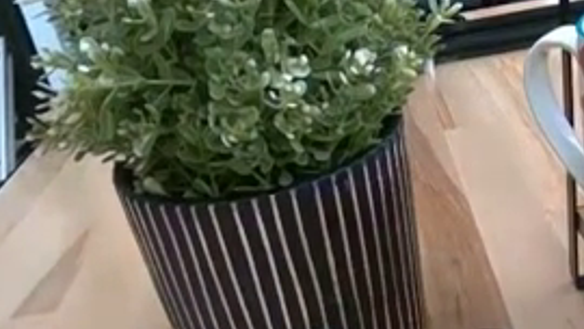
[request] Do you think the spot at pixel (x=550, y=66) or the spot at pixel (x=295, y=224) is closer to the camera? Tell me briefly.
[reply] The spot at pixel (x=295, y=224), I think.
[request] What's the depth to the spot at pixel (x=245, y=7)? Answer in a sentence.
[reply] The spot at pixel (x=245, y=7) sits about 241 millimetres away.
[request] depth from camera for the spot at pixel (x=537, y=148)
Tell me briefly.
[reply] Close to 516 millimetres.
[request] Is the distance from the camera to the spot at pixel (x=217, y=72) greater than the distance to the spot at pixel (x=323, y=241)?
[reply] No.
